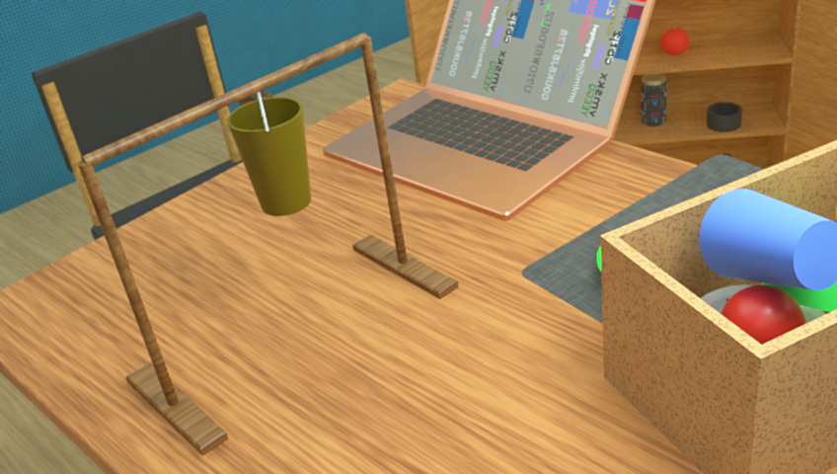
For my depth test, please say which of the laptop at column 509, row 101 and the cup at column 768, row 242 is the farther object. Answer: the laptop
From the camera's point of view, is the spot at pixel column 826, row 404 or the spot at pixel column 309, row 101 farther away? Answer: the spot at pixel column 309, row 101
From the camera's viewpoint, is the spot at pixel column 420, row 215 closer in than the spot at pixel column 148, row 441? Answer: no
